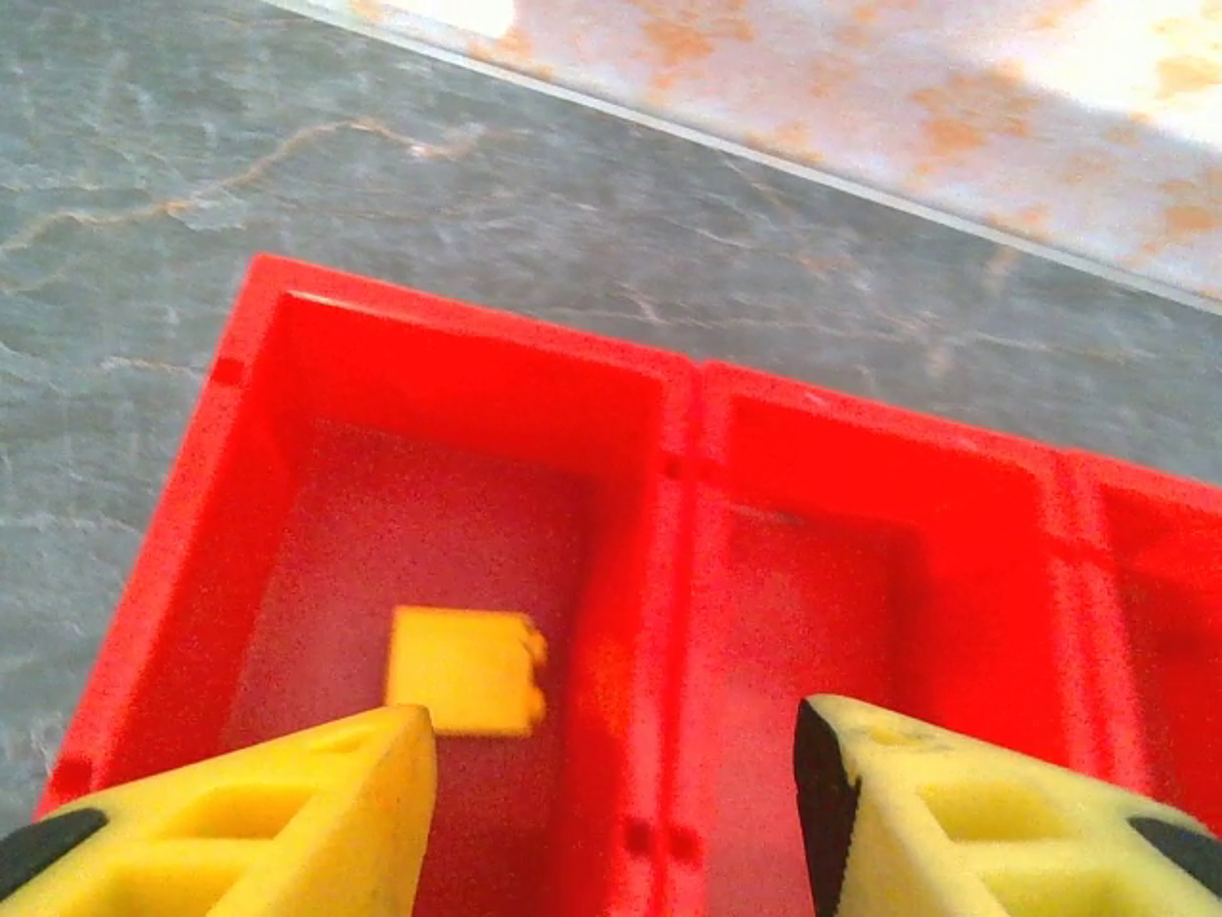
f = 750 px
The yellow plastic brick at (461, 663) less wide than 2 inches? Return a boolean.
Answer: True
